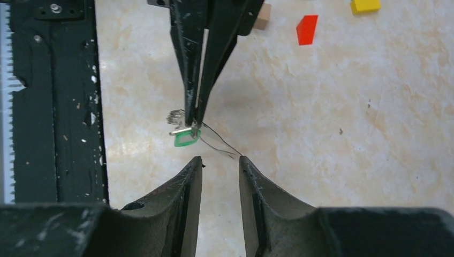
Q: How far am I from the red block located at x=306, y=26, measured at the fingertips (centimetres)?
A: 33.7 cm
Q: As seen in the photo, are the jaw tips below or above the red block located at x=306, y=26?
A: below
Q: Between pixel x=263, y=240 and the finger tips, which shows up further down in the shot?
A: pixel x=263, y=240
